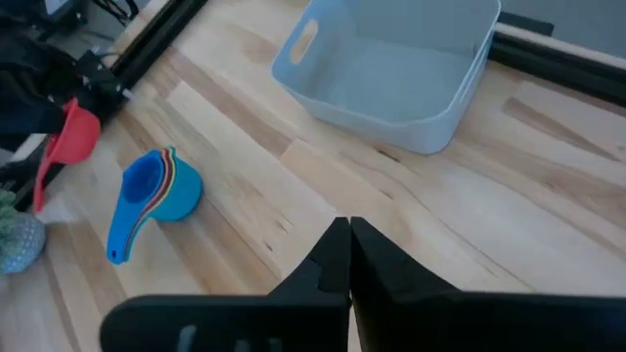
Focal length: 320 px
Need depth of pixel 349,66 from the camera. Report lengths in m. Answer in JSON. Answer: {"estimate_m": 0.41}
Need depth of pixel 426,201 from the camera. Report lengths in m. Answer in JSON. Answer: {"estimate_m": 0.31}
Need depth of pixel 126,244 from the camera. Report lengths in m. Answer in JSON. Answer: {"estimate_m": 0.37}
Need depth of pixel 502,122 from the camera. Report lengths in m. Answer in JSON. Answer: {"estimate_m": 0.31}
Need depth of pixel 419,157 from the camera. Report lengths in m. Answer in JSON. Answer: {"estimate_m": 0.33}
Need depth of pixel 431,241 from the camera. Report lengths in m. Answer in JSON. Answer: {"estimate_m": 0.30}
